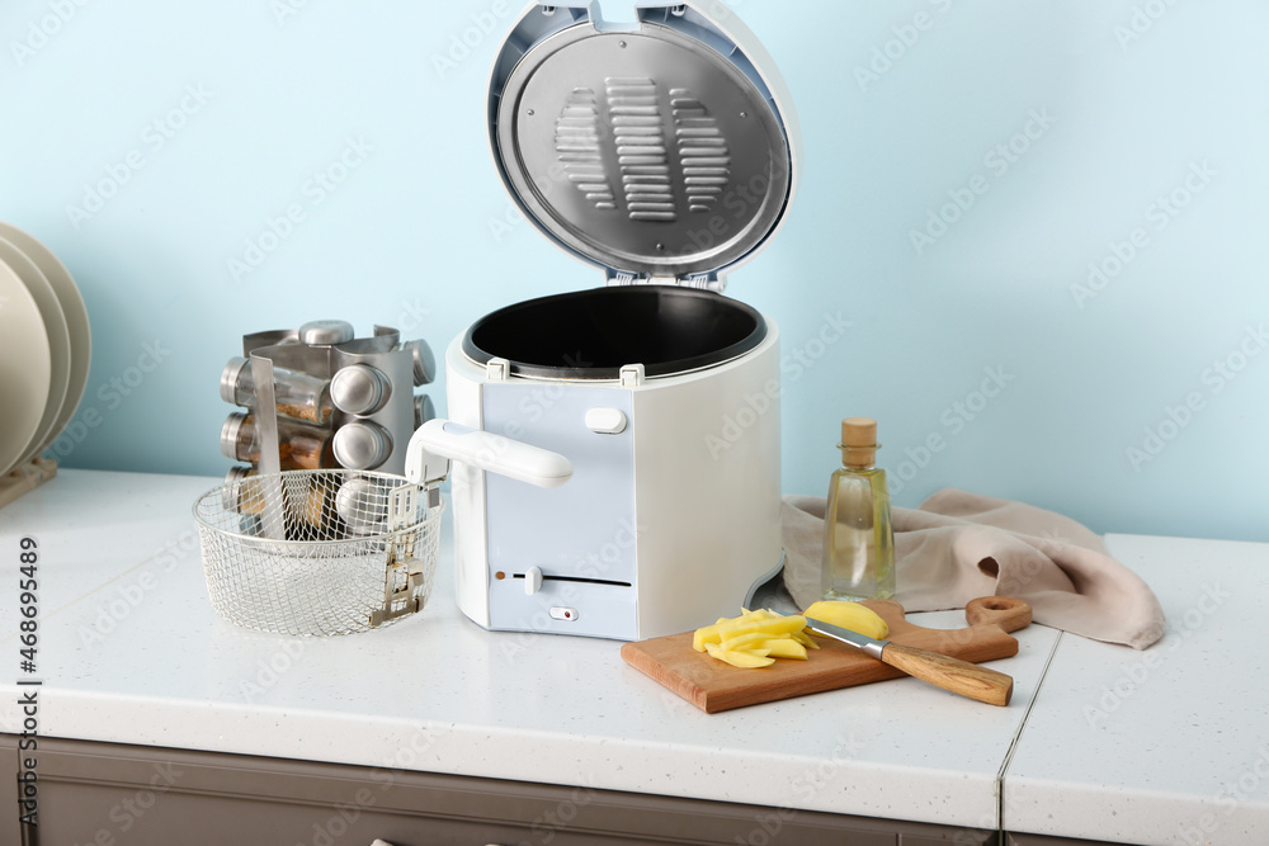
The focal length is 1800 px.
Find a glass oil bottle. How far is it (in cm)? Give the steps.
Pixel: (858, 520)
Endpoints: (857, 599), (859, 417)
Apparent size = √((859 - 857)² + (599 - 417)²) = 182 px
True size ≈ 13.1 cm
Distance = focal length · true size / apparent size = 1800 · 13.1 / 182 = 129.6 cm
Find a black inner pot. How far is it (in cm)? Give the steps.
Pixel: (616, 331)
Endpoints: (463, 339), (765, 324)
Apparent size = √((765 - 463)² + (339 - 324)²) = 302 px
True size ≈ 23.0 cm
Distance = focal length · true size / apparent size = 1800 · 23.0 / 302 = 137.1 cm
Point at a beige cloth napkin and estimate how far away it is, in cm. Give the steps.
Pixel: (992, 565)
Endpoints: (787, 527), (1156, 599)
Apparent size = √((1156 - 787)² + (599 - 527)²) = 376 px
True size ≈ 27.6 cm
Distance = focal length · true size / apparent size = 1800 · 27.6 / 376 = 132.1 cm
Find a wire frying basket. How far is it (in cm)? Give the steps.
Pixel: (319, 551)
Endpoints: (204, 551), (438, 548)
Apparent size = √((438 - 204)² + (551 - 548)²) = 234 px
True size ≈ 16.8 cm
Distance = focal length · true size / apparent size = 1800 · 16.8 / 234 = 129.2 cm
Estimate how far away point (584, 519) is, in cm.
121.5
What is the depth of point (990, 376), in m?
1.46
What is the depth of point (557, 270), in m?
1.54
